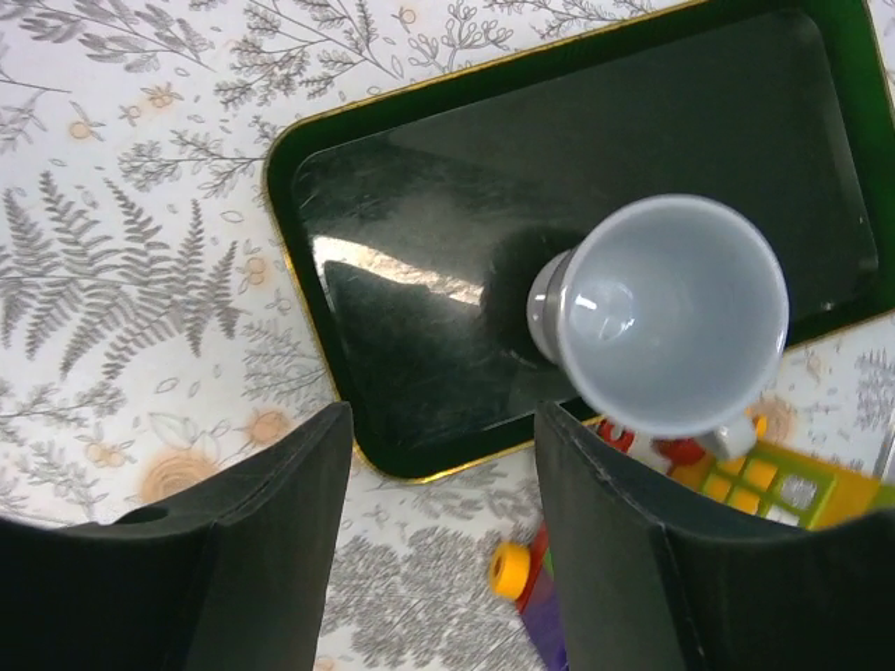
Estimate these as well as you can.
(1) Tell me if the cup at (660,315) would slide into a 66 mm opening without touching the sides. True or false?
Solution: false
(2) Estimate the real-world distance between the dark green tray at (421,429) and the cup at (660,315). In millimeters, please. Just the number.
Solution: 131
